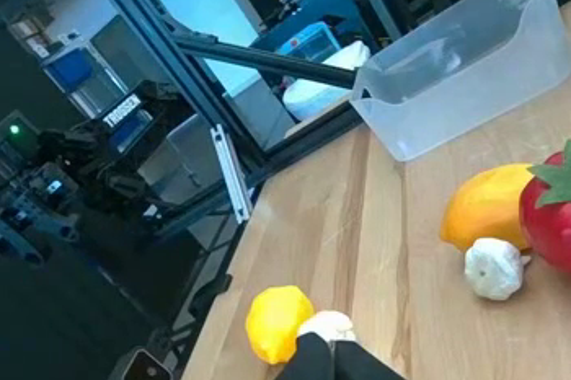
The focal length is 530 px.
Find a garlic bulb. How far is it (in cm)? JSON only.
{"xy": [495, 268], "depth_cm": 29.9}
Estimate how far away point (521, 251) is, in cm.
32.9
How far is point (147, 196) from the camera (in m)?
0.88
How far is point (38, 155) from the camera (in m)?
0.76
